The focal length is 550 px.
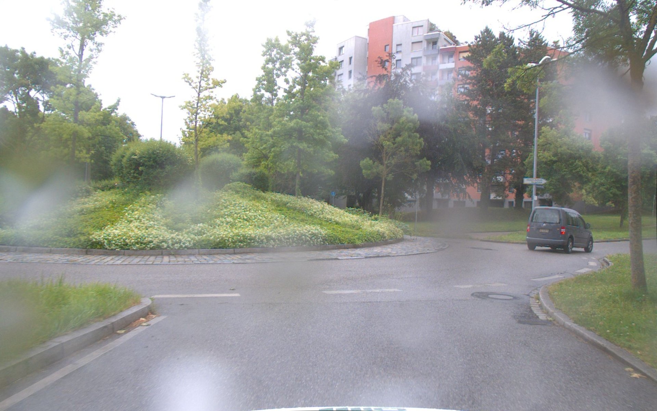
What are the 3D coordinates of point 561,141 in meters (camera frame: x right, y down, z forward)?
(17.61, -4.45, 42.86)

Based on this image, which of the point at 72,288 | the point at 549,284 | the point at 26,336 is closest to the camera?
the point at 26,336

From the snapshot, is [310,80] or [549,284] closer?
[549,284]

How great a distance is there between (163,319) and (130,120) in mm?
73347

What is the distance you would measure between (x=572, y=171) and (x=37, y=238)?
127 ft

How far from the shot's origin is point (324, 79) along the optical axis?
85.2 feet

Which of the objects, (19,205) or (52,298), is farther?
(19,205)

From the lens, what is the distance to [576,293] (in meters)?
9.21

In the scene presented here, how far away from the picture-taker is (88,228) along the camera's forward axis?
648 inches

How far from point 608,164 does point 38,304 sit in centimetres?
5120

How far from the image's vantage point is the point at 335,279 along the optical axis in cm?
1118

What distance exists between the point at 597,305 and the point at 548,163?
131 feet

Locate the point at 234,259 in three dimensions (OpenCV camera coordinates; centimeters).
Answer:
(-261, 143, 1445)

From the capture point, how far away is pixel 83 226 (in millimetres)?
16039

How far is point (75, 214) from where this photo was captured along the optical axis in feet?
60.2

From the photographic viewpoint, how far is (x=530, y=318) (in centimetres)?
805

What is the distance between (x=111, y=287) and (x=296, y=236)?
10.2 m

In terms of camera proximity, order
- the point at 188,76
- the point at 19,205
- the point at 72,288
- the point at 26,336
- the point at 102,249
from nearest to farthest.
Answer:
1. the point at 26,336
2. the point at 72,288
3. the point at 102,249
4. the point at 19,205
5. the point at 188,76

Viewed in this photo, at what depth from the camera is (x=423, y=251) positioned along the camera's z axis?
60.7ft

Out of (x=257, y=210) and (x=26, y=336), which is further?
(x=257, y=210)

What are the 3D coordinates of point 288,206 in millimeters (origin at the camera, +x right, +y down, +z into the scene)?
(-1807, 157, 22118)

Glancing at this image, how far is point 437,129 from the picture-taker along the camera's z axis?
168 feet

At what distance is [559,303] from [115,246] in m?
11.8
